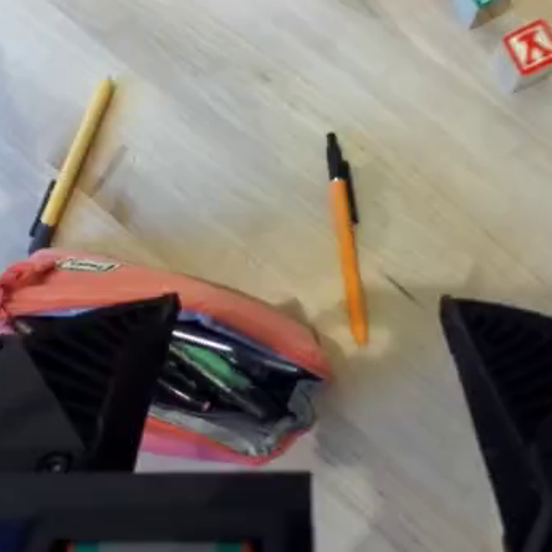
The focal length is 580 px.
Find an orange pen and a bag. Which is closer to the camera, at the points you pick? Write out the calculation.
Orange pen: pixel (340, 179), depth: about 39.5 cm
Bag: pixel (64, 281), depth: about 34.1 cm
Comparison: 34.1 < 39.5
Closer to the camera: bag
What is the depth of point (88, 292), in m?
0.331
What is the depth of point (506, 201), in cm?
39.3
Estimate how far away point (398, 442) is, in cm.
38.8
